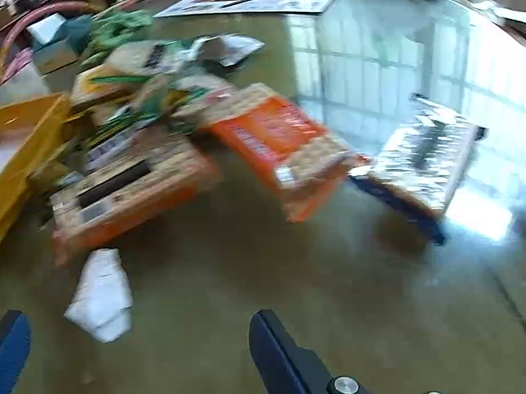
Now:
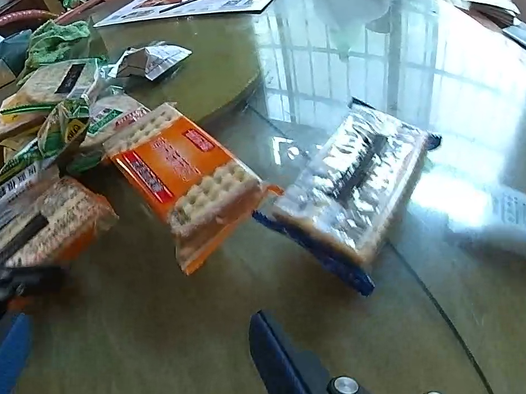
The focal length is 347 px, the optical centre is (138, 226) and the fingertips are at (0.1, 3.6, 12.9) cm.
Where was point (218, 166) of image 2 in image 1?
[314, 137]
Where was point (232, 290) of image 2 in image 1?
[317, 251]
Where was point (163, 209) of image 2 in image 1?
[269, 168]
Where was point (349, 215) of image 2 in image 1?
[426, 180]
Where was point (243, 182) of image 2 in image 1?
[337, 151]
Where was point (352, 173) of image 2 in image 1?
[423, 149]
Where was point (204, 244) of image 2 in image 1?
[307, 200]
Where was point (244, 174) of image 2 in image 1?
[337, 144]
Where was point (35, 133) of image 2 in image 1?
[124, 101]
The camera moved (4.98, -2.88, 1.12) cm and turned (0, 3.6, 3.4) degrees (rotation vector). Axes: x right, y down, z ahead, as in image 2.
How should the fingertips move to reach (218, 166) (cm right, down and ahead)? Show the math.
Match in image 1: (314, 137)
Lens distortion: too large to triangulate
Depth: about 18.7 cm
Right of the camera: about 4.5 cm
Down from the camera: about -3.3 cm
From the fingertips = (right, down, depth) - fingertips = (4.5, -3.3, 18.7) - (0.1, 3.6, 12.9) = (4.4, -6.9, 5.8) cm
Is that point where the fingertips would close? no
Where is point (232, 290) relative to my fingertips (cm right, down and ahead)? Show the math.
Match in image 1: (317, 251)
Lens distortion: too large to triangulate
Depth: about 19.2 cm
Right of the camera: about 5.4 cm
Down from the camera: about 3.7 cm
From the fingertips = (right, down, depth) - fingertips = (5.4, 3.7, 19.2) - (0.1, 3.6, 12.9) = (5.3, 0.1, 6.3) cm
Is that point where the fingertips would close? no
